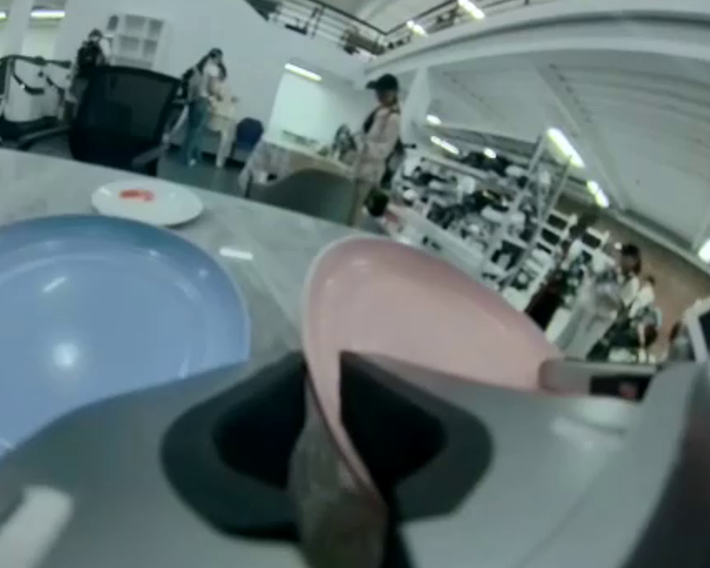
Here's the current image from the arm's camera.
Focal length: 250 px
Prompt: Distance from camera: which is greater, pixel column 213, row 35 or pixel column 102, row 85?
Response: Pixel column 213, row 35

Prompt: Distance from camera: which is greater, pixel column 188, row 328 or pixel column 224, row 72?
Response: Pixel column 224, row 72

Prompt: Distance from camera: which is greater, pixel column 342, row 153 or pixel column 252, row 146?
Response: Pixel column 252, row 146

Prompt: Please tell me the depth of pixel column 491, row 148 as seen from the camera. (in metres)
Response: 2.55 m

Prompt: What's the straight distance from pixel column 342, row 153 over to pixel column 213, row 35? (in metres)
Response: 2.77 m

